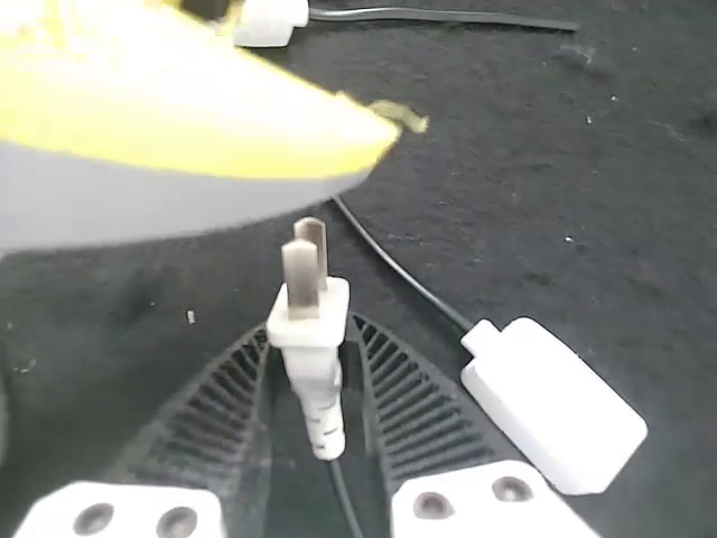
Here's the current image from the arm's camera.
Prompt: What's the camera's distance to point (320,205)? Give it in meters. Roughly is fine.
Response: About 0.19 meters

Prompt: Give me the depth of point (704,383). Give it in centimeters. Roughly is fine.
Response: About 18 centimeters

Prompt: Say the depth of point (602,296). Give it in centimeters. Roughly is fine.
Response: About 19 centimeters

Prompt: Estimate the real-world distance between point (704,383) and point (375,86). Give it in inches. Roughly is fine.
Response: About 7 inches

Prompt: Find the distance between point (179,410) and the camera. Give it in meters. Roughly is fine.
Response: About 0.09 meters

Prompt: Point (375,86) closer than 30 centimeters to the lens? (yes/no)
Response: Yes

